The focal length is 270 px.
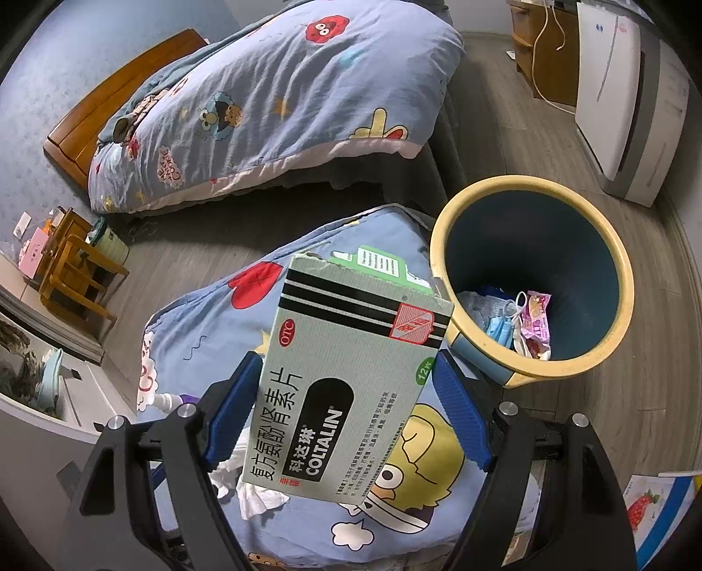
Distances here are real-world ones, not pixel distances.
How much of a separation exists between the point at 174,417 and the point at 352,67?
394mm

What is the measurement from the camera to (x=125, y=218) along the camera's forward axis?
4.192ft

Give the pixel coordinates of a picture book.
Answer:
[658, 510]

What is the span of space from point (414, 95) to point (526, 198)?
20.2 cm

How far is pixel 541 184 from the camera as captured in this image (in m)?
0.27

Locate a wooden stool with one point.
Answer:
[75, 268]

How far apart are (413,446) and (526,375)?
124mm

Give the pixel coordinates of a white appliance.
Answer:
[623, 88]

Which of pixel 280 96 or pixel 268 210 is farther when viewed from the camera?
pixel 268 210

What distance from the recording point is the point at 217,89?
1.414ft

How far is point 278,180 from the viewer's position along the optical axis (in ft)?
1.99

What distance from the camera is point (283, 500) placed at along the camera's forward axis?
0.22m

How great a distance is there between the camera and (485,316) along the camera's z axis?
381 millimetres

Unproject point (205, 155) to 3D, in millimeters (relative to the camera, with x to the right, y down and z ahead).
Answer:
(-368, -346, 572)

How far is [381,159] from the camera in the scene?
0.45m

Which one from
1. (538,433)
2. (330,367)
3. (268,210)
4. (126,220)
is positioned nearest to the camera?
(538,433)

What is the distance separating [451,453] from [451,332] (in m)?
0.12

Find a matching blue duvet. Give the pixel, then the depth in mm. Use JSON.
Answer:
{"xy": [272, 110], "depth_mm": 415}

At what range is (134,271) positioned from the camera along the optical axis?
1.07 metres

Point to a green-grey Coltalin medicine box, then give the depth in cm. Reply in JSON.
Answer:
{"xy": [351, 387], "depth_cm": 10.5}

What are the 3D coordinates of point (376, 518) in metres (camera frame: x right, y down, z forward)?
(0.028, 0.224, 0.191)

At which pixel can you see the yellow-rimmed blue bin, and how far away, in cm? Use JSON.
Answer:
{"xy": [533, 281], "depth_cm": 40.6}

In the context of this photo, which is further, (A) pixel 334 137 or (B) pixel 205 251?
(B) pixel 205 251
